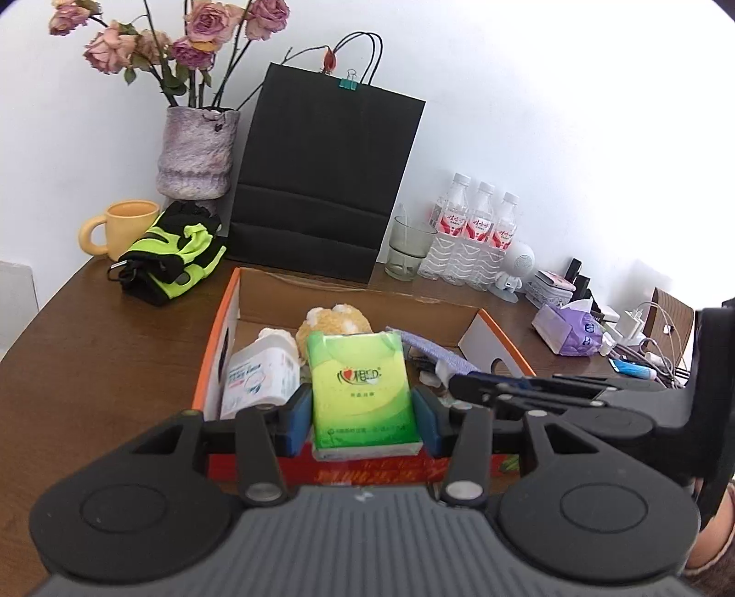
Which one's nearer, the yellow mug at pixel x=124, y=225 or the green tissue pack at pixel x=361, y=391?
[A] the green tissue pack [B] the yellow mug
A
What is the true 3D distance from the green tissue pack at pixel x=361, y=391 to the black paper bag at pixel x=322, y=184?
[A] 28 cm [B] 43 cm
B
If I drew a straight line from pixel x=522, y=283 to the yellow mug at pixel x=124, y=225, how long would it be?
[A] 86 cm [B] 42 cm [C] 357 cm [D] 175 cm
A
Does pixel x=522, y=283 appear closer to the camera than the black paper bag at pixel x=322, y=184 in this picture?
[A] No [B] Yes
A
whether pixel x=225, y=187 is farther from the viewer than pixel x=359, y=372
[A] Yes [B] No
A
